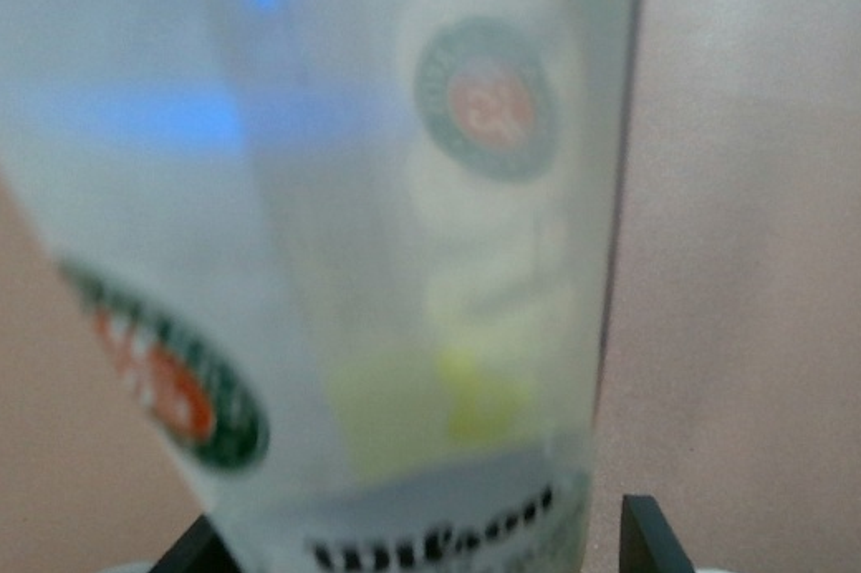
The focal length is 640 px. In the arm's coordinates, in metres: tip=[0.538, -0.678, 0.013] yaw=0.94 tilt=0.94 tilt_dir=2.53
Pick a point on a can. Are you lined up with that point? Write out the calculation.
Can: at (409, 305)
Where the gripper would land if lowered straight down: (440, 537)
Error right in the image ~ 0.006 m, ignoring height (the point only appears left of the landing spot because of the viewpoint)
Error up in the image ~ -0.018 m, ignoring height (the point only appears above the landing spot because of the viewpoint)
Image right, in the arm's axes = (cos(yaw), sin(yaw)) = (cos(0.94), sin(0.94)) = (0.590, 0.808)
Image up, in the arm's axes = (-sin(yaw), cos(yaw)) = (-0.808, 0.590)
Move = error right * image right + error up * image up = 0.006 * (0.590, 0.808) + (-0.018) * (-0.808, 0.590) = (0.018, -0.006) m
Target = tip + move = (0.538, -0.678) + (0.018, -0.006) = (0.556, -0.684) m
Distance to move = sqrt(0.018**2 + (-0.006)**2) = 0.019 m
Lined up (within 0.02 m)? 0.019 < 0.02, so yes
